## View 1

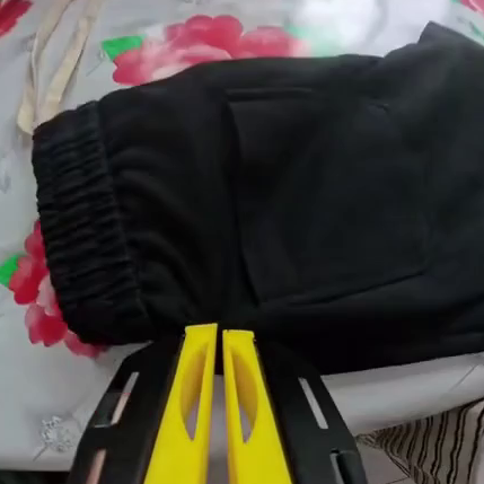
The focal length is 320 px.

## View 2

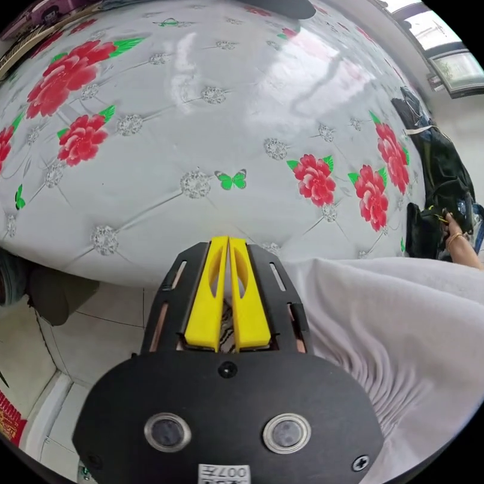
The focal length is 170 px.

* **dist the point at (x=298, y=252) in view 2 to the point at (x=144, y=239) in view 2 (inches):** 7.4
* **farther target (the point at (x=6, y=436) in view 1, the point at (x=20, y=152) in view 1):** point at (x=20, y=152) in view 1
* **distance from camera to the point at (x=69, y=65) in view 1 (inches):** 14.0
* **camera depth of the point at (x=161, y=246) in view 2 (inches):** 6.7
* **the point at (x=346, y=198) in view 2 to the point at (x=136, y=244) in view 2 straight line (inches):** 12.6
